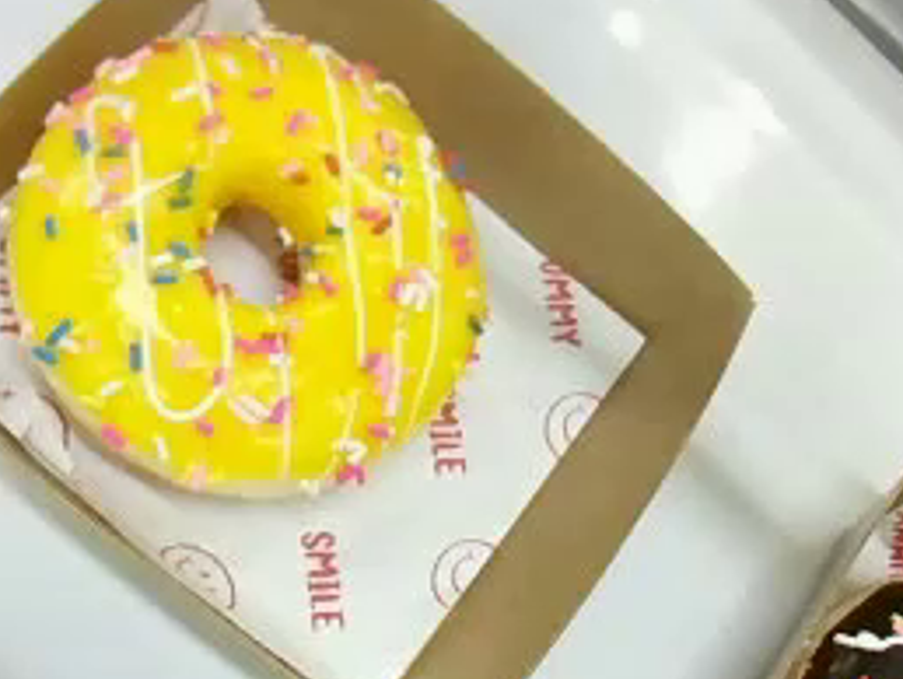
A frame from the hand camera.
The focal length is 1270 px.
Question: What's the actual width across the yellow donut at pixel 225,393?
Answer: It's about 8.7 cm across.

Question: How far from the shallow brown cardboard holder at pixel 544,173 is the yellow donut at pixel 225,393?
Answer: Approximately 9.7 cm.

